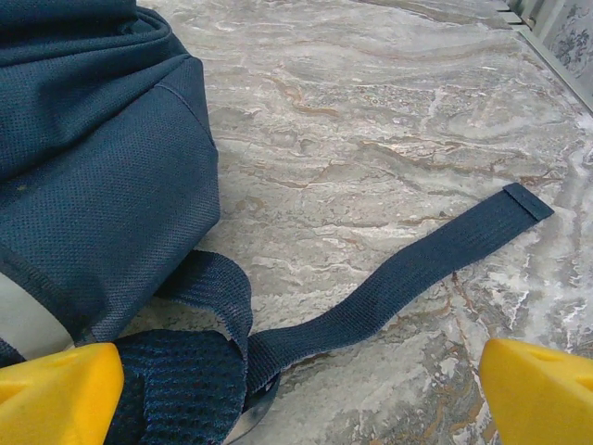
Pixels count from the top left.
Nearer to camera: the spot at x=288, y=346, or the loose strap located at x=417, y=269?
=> That would be the spot at x=288, y=346.
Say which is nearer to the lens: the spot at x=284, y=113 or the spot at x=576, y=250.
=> The spot at x=576, y=250, it seems.
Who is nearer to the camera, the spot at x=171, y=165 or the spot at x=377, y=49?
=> The spot at x=171, y=165, it seems.
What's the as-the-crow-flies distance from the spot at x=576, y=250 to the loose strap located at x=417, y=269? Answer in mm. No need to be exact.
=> I get 87mm.
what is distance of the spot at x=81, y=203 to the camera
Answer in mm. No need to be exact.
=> Around 105mm.
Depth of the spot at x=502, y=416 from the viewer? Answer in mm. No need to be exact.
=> 86mm.
